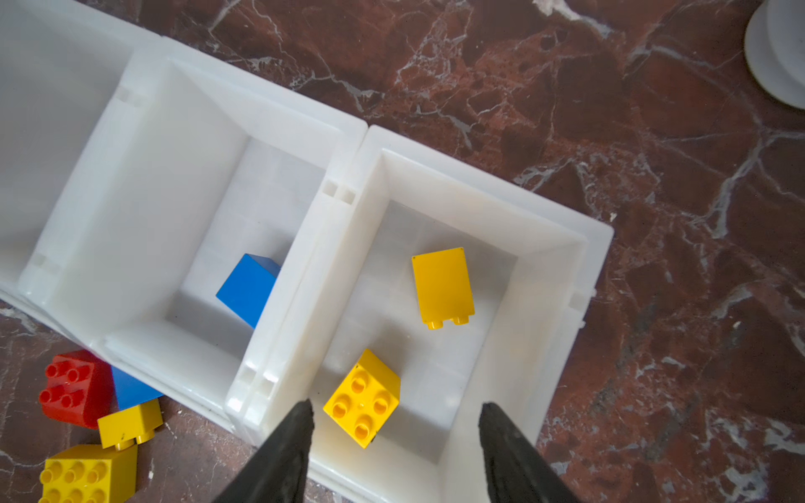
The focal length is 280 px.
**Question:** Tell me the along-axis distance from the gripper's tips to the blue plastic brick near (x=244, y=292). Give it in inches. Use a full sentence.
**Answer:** The remaining forward travel before the fingers are even with the blue plastic brick near (x=244, y=292) is 3.5 in.

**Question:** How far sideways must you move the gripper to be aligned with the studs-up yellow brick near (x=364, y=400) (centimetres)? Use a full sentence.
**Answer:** The left/right displacement of the studs-up yellow brick near (x=364, y=400) relative to the tool tip is 1.3 cm to the left.

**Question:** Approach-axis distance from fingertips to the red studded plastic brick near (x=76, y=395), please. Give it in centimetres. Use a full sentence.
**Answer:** Counting only the direction the gripper points, the red studded plastic brick near (x=76, y=395) is ahead of the jaw tips by 7.3 cm.

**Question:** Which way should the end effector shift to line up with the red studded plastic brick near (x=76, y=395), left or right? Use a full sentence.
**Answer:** The lateral correction needed for the red studded plastic brick near (x=76, y=395) is to the left.

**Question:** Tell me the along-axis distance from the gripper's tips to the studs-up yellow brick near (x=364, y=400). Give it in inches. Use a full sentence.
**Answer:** Only counting the approach direction, the studs-up yellow brick near (x=364, y=400) is forward of the fingertip plane by 1.8 in.

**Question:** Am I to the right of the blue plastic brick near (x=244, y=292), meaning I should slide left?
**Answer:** Yes.

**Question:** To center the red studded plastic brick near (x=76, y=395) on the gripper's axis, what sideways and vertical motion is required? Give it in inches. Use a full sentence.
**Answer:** The alignment correction needed for the red studded plastic brick near (x=76, y=395) in the gripper's own frame is 8.4 in to the left and 3.2 in down.

